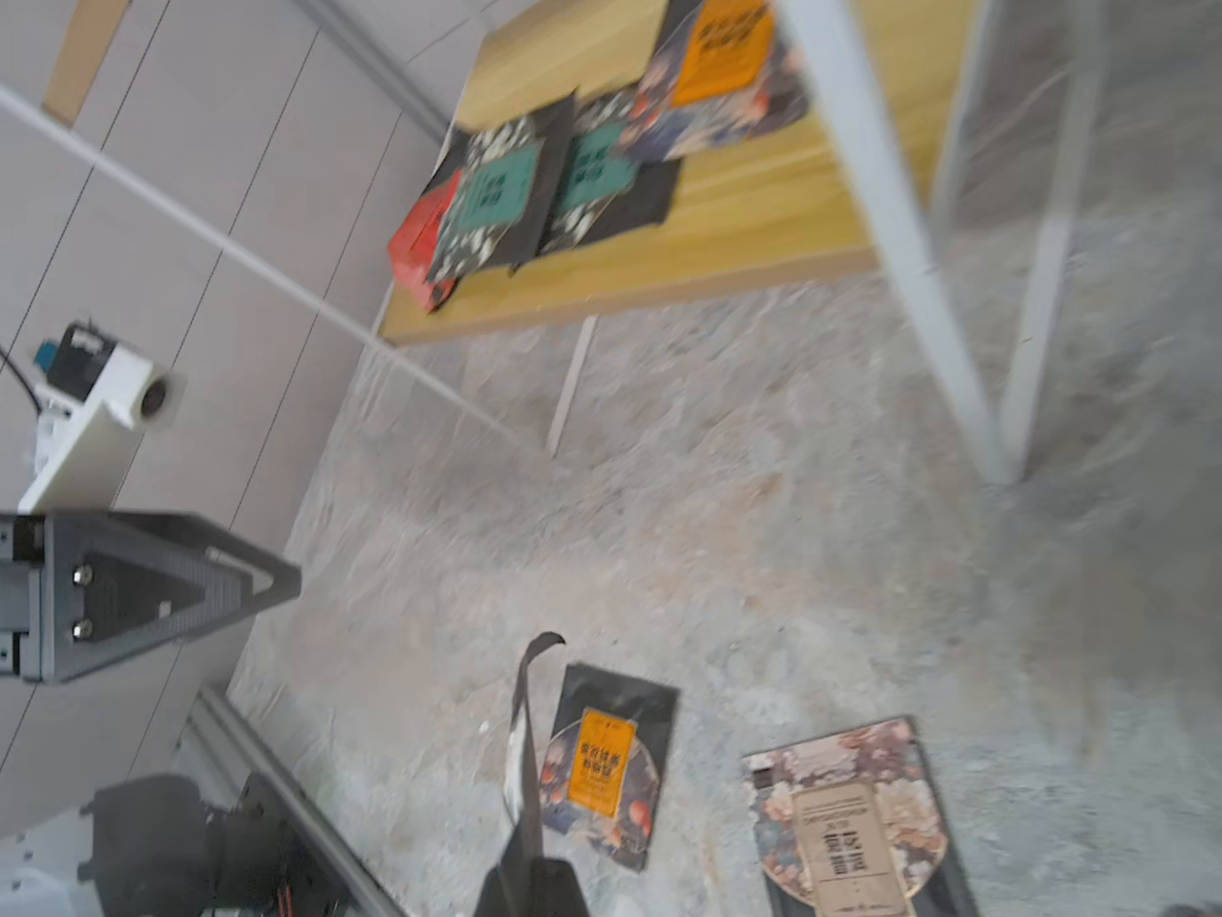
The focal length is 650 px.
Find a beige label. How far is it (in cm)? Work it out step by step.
Pixel: (848, 857)
Opposite edges: (805, 867), (889, 845)
Span in the image = sqrt((889 - 805)^2 + (867 - 845)^2) = 87 px
True span ≈ 3.6 cm
Distance from the camera = focal length * true span / span in the image = 650 * 3.6 / 87 = 26.9 cm
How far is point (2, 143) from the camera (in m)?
0.626
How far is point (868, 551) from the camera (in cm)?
31.5
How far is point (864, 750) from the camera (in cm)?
28.7
